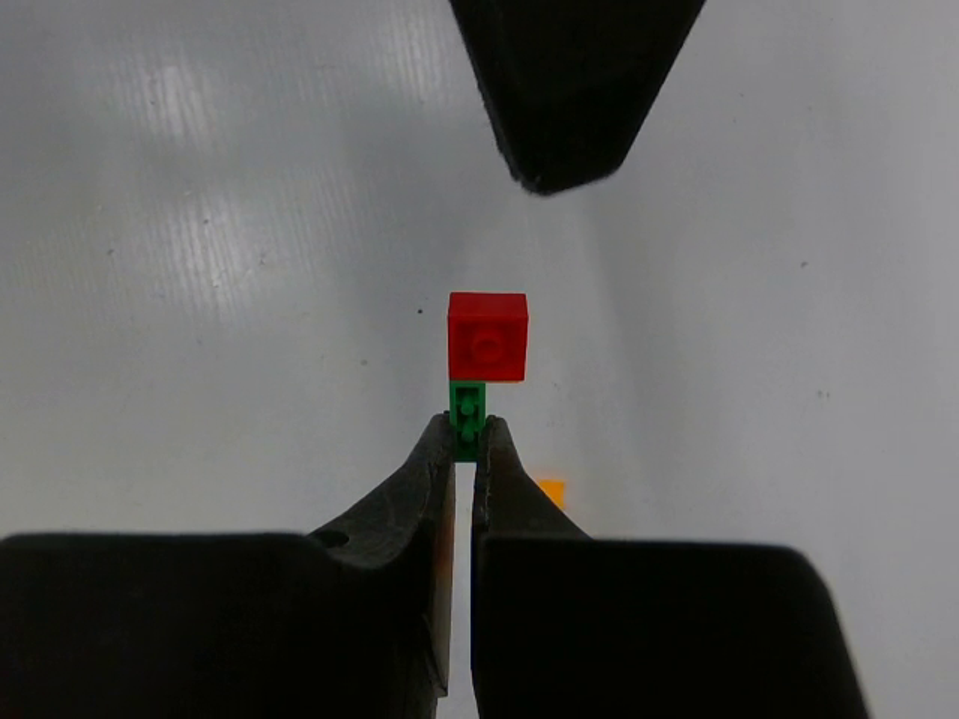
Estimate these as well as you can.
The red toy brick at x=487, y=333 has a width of 1.6 cm.
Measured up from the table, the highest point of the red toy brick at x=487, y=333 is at 21.5 cm.
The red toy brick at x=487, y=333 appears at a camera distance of 11.7 cm.
